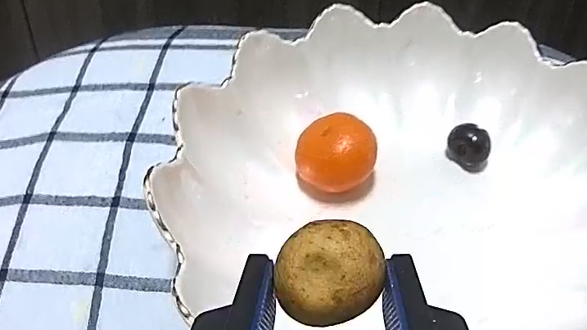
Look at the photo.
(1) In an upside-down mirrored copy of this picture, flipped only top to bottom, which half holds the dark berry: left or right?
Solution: Right.
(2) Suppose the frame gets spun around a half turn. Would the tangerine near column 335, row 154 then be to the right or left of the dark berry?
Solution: Right.
